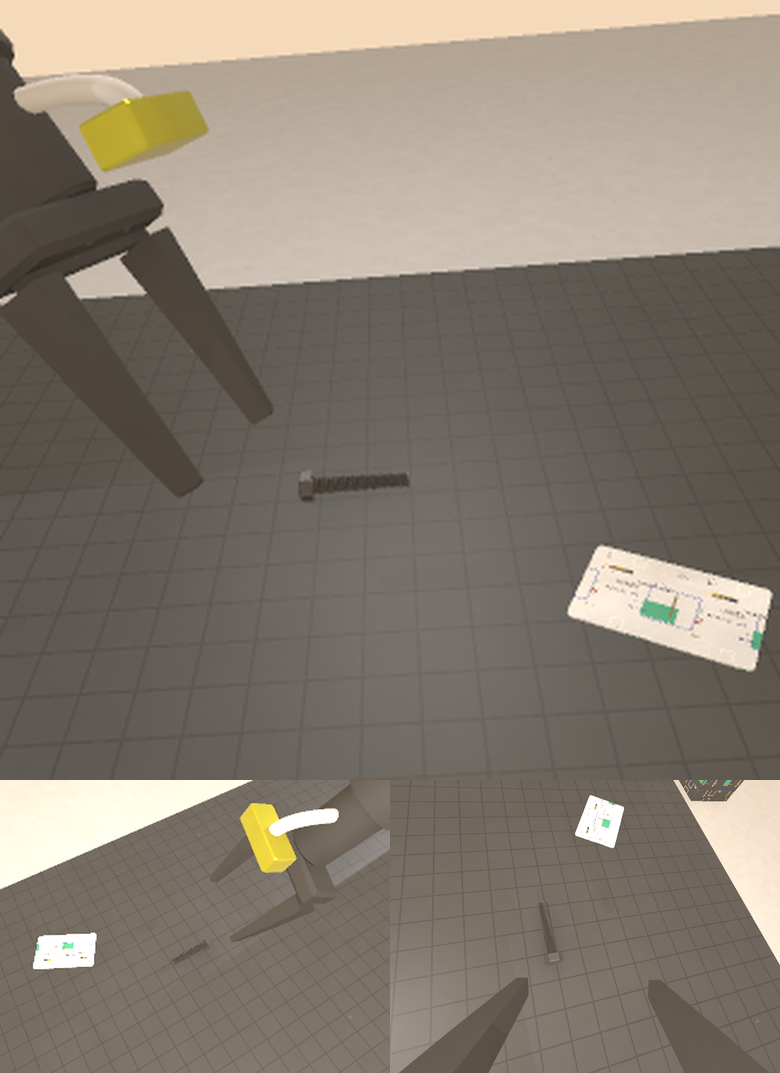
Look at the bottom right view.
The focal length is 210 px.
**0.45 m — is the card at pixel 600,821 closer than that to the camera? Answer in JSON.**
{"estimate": true}

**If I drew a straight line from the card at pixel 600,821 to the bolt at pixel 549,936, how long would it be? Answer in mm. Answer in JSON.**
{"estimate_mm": 187}

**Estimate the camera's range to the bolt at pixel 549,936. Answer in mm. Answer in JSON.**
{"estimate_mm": 199}

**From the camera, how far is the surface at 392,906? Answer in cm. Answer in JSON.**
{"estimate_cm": 19.4}

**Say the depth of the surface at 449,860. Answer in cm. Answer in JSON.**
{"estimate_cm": 22.4}

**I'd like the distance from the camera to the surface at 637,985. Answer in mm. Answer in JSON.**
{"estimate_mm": 208}

